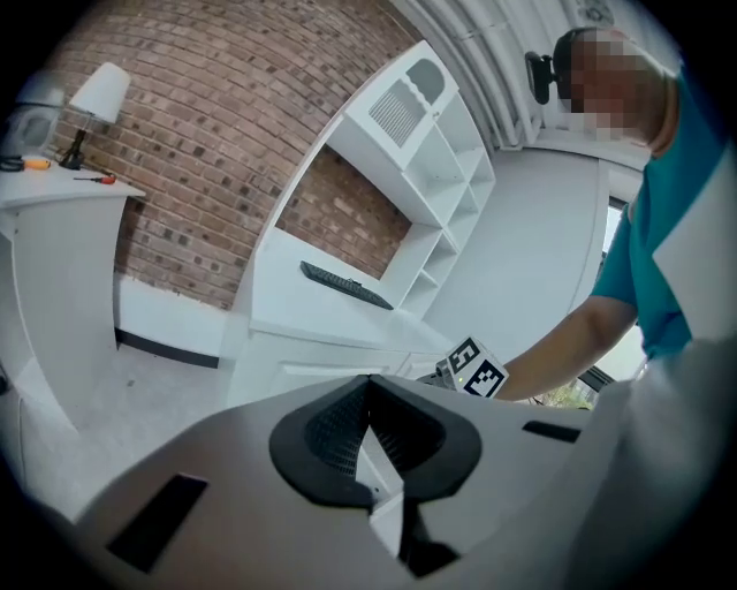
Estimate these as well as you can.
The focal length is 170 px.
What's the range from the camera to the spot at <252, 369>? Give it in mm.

Approx. 224mm

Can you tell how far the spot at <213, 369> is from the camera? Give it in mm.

Approx. 721mm

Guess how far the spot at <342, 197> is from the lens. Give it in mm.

Approx. 806mm

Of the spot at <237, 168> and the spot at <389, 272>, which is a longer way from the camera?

The spot at <389, 272>

